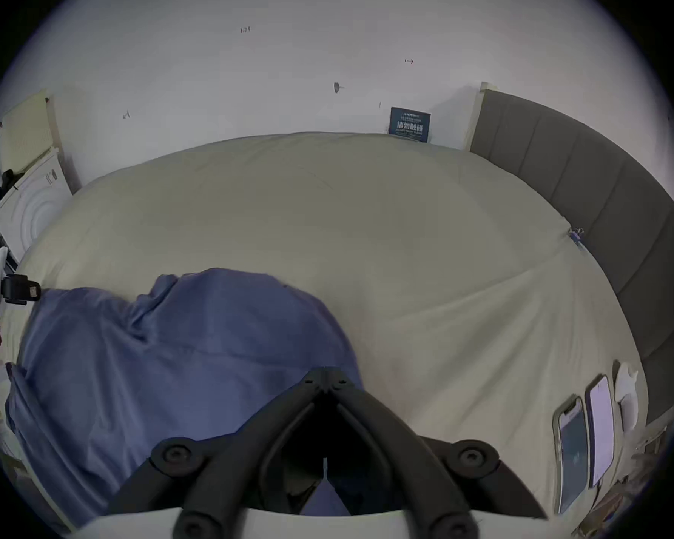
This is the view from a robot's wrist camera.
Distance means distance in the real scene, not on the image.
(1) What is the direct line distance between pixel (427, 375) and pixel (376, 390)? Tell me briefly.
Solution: Pixel (427, 375) and pixel (376, 390) sit about 4.4 centimeters from each other.
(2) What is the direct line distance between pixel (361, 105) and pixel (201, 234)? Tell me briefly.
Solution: Pixel (361, 105) and pixel (201, 234) sit about 77.6 centimeters from each other.
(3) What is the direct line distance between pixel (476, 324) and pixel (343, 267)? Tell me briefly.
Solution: Pixel (476, 324) and pixel (343, 267) sit about 14.8 centimeters from each other.
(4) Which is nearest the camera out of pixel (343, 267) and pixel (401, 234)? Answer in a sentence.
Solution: Of pixel (343, 267) and pixel (401, 234), the one in front from the camera's view is pixel (343, 267).
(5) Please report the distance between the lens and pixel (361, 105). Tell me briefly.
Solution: Looking through the camera, pixel (361, 105) is about 67.2 centimeters away.
